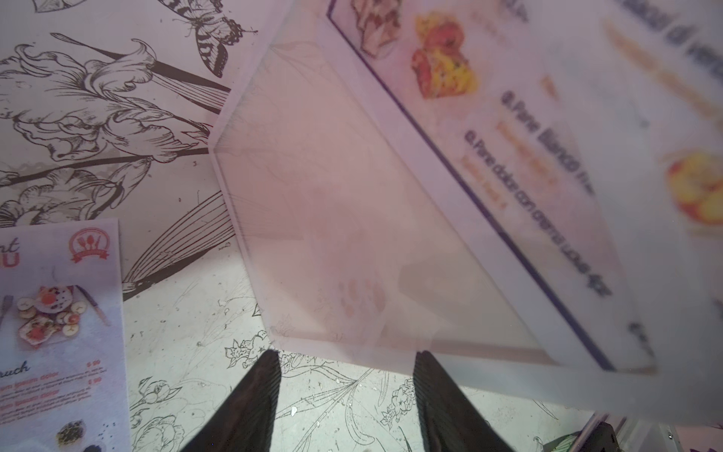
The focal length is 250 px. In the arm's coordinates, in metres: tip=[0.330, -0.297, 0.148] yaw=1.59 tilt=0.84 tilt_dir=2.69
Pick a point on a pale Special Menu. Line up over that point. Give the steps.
Pale Special Menu: pixel (64, 393)
Going straight down, the gripper lands at: (288, 331)
Error right in the image ~ -0.126 m
Error up in the image ~ -0.031 m
Image right, in the arm's axes = (cos(yaw), sin(yaw)) = (cos(1.59), sin(1.59)) = (-0.019, 1.000)
Image up, in the arm's axes = (-sin(yaw), cos(yaw)) = (-1.000, -0.019)
Move = error right * image right + error up * image up = -0.126 * (-0.019, 1.000) + (-0.031) * (-1.000, -0.019) = (0.033, -0.125) m
Goal = tip + move = (0.330, -0.297) + (0.033, -0.125) = (0.363, -0.422) m
Distance to move = sqrt(0.033**2 + (-0.125)**2) = 0.129 m
Lined up before moving (within 0.02 m)? 0.129 >= 0.02, so no
